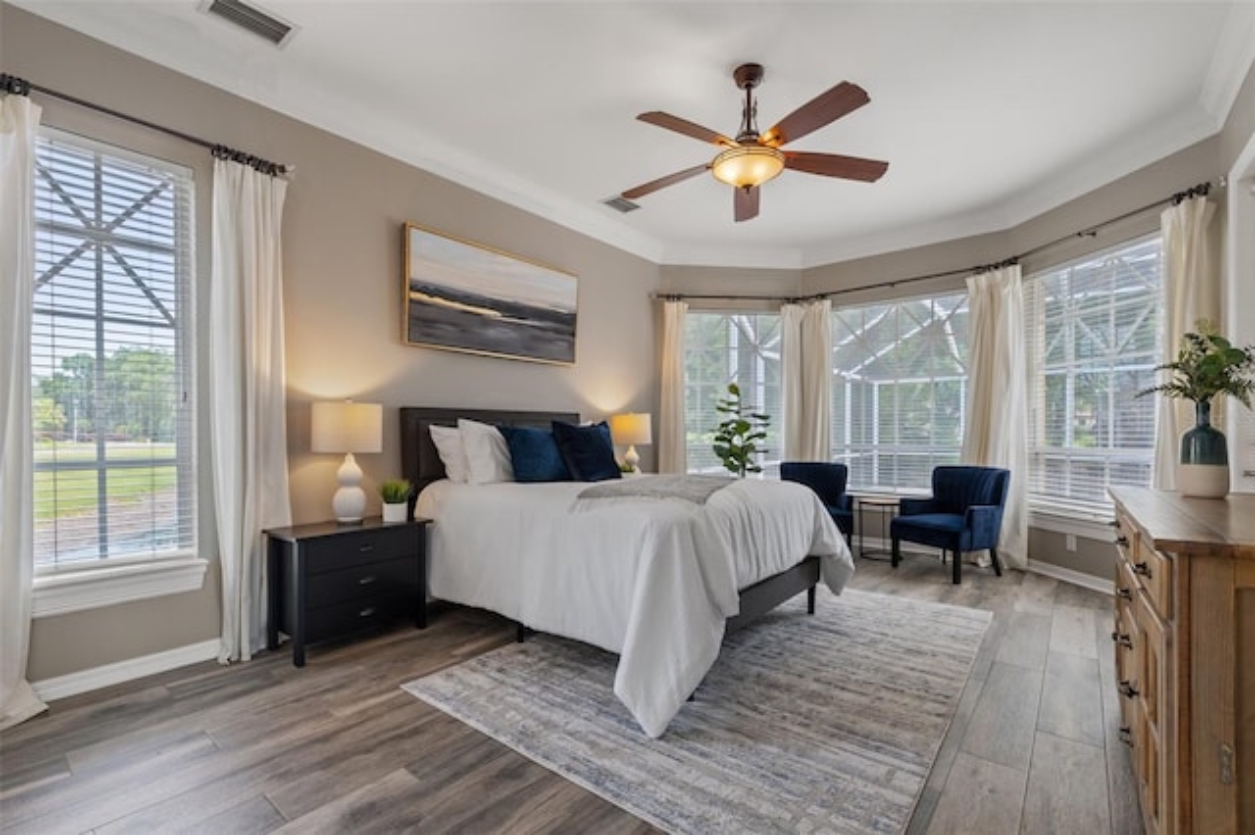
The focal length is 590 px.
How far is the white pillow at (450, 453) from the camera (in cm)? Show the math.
Endpoints: (442, 425), (457, 482)
Real span ≈ 38.6 cm
Apparent span = sqrt((457 - 442)^2 + (482 - 425)^2) = 59 px
Depth = focal length * real span / apparent span = 590 * 38.6 / 59 = 386.0 cm
